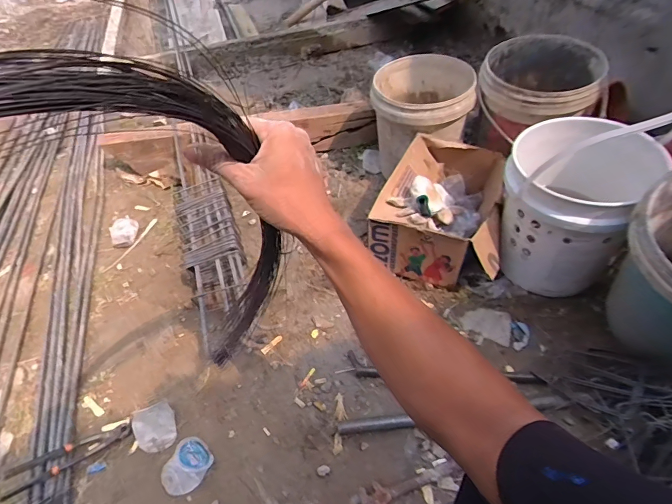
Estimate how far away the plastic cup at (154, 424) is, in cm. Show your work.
Edges: (156, 403), (156, 452)
Physical size ≈ 10.2 cm
Size in pixels = 452 - 403 = 49 px
Focal length ≈ 400 px
Depth = focal length · physical size / size in pixels = 400 · 10.2 / 49 = 83.3 cm
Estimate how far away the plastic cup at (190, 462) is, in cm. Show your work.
Edges: (203, 441), (168, 494)
Physical size ≈ 12.5 cm
Size in pixels = √((203 - 168)² + (494 - 441)²) = 64 px
Depth = focal length · physical size / size in pixels = 400 · 12.5 / 64 = 78.1 cm
